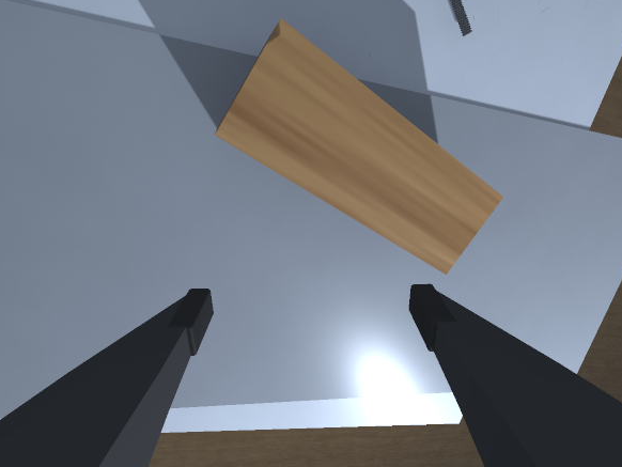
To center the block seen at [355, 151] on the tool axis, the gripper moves 1.8 cm right and 4.2 cm up.
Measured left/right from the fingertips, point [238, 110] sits 2.6 cm left.
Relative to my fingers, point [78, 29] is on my left.
